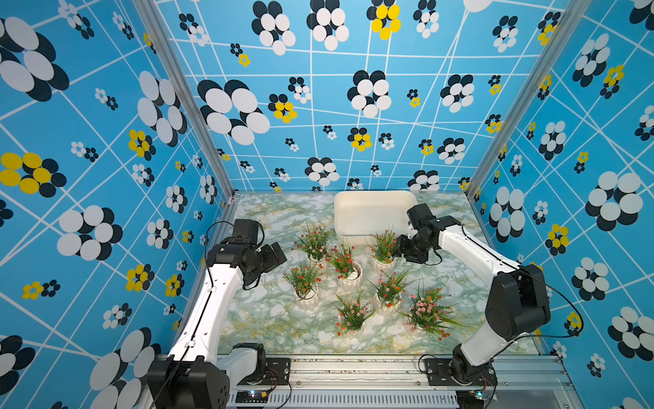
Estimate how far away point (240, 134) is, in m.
1.022
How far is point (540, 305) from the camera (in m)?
0.467
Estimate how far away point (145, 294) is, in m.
0.729
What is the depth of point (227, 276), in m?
0.494
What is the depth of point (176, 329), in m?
0.874
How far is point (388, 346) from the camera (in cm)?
80.1
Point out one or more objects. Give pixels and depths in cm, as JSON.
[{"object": "pink potted gypsophila front", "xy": [353, 314], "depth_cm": 73.7}, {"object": "pink potted gypsophila large", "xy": [429, 312], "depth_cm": 71.7}, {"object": "pink potted gypsophila", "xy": [388, 298], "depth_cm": 78.8}]
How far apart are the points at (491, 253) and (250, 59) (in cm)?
89.0
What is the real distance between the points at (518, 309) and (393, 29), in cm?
80.8
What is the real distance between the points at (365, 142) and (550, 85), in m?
0.627
